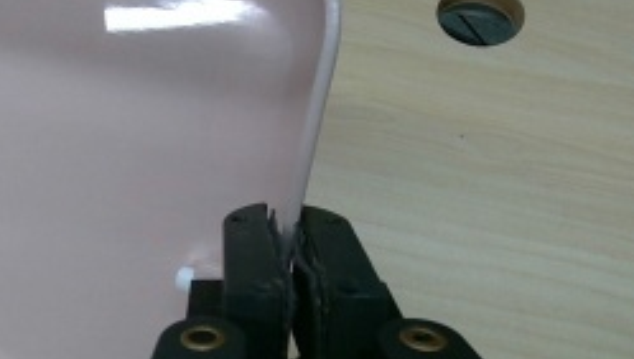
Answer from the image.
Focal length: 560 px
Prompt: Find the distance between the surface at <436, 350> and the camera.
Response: 7.1 cm

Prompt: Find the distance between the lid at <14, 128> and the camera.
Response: 17.7 cm

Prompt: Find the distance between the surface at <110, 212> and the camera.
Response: 17.1 cm

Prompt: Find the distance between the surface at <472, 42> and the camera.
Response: 34.9 cm

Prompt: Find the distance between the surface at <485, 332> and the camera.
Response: 27.0 cm

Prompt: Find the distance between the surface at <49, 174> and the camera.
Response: 17.4 cm

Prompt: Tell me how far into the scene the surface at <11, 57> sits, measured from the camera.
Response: 17.8 cm

